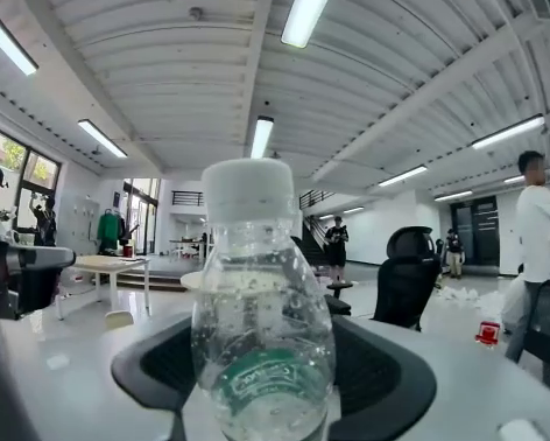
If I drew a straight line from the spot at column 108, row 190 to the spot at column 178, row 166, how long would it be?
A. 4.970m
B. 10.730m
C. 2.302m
C. 2.302m

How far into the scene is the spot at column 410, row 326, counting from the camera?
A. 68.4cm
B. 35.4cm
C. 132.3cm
A. 68.4cm

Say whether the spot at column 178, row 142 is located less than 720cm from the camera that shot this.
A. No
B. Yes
B. Yes

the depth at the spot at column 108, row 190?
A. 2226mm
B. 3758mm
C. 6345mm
B. 3758mm

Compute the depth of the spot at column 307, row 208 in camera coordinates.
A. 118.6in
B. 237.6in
B. 237.6in

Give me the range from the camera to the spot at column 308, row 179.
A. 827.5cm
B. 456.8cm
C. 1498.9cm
B. 456.8cm

